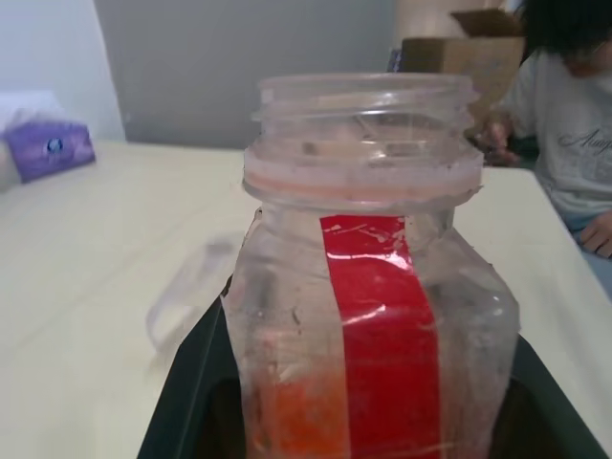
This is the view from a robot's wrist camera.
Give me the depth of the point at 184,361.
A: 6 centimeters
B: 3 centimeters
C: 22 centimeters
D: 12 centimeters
A
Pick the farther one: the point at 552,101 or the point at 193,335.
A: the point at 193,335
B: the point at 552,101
B
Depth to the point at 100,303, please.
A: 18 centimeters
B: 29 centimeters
B
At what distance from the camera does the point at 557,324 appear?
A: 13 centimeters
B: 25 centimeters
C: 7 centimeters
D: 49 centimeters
B
